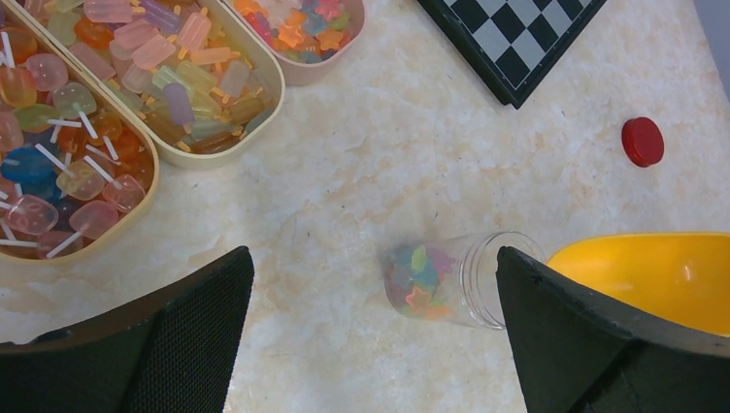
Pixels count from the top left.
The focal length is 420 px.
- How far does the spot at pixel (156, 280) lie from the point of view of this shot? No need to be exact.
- 11 inches.
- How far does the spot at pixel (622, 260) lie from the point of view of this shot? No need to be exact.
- 10 inches.
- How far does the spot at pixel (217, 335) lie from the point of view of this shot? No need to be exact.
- 5 inches.
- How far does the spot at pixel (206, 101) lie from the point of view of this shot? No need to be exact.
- 12 inches.
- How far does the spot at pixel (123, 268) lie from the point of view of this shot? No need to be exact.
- 11 inches.
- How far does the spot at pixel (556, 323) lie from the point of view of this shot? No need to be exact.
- 4 inches.
